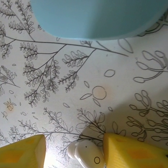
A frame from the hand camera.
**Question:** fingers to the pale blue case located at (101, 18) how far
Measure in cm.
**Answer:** roughly 7.4 cm

